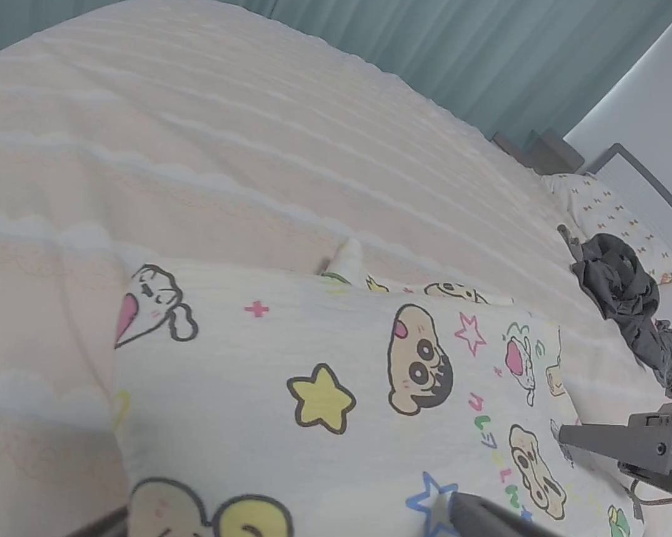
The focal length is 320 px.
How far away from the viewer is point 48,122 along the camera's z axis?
17.3cm

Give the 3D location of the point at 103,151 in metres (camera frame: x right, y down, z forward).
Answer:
(-0.145, -0.082, 0.176)

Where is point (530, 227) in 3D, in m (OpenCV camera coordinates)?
(0.393, -0.096, 0.616)

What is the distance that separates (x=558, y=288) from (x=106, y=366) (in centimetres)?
56.6

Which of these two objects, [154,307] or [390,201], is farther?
[390,201]

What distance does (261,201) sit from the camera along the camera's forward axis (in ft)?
0.699

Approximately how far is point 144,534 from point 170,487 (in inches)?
0.48

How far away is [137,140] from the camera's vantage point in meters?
0.198

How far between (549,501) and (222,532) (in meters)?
0.149

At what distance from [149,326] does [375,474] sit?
0.271 feet

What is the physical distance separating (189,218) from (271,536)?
6.36 inches

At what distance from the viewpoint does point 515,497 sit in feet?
0.329

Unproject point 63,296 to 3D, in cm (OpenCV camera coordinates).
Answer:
(-11.1, 0.6, 10.6)

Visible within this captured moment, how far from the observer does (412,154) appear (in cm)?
47.8

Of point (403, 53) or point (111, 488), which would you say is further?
point (403, 53)

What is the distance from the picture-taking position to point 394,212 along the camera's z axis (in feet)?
0.993

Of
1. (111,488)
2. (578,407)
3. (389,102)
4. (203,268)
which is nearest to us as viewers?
(111,488)

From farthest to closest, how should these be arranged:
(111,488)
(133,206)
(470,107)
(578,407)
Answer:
(470,107) → (578,407) → (133,206) → (111,488)

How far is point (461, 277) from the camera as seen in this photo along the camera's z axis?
28.7cm

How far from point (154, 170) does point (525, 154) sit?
6.900 ft

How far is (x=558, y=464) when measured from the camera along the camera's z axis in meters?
0.140

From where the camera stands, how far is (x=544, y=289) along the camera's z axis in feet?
1.345

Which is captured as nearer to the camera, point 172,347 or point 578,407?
point 172,347
